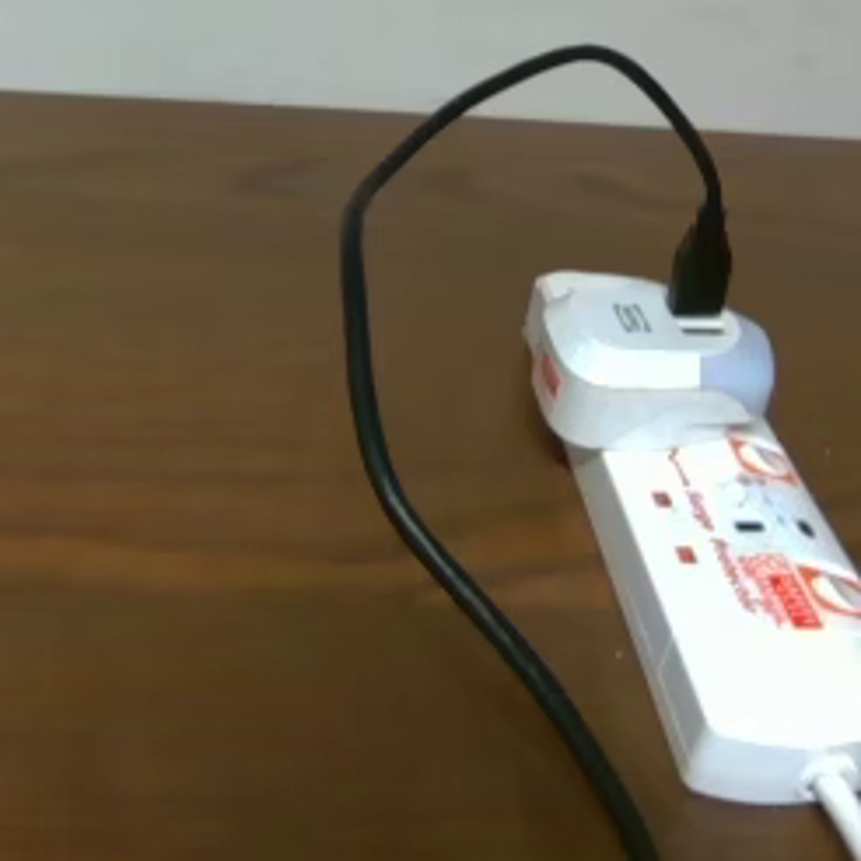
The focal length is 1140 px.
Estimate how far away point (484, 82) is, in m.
0.62
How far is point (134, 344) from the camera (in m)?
0.42
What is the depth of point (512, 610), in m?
0.32
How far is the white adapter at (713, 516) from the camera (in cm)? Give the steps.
True span ≈ 15.7 cm
Edge pixels: (622, 277), (823, 800)
Apparent span = sqrt((823 - 622)^2 + (800 - 277)^2) = 560 px
Depth = focal length * true span / apparent span = 1140 * 15.7 / 560 = 32.0 cm
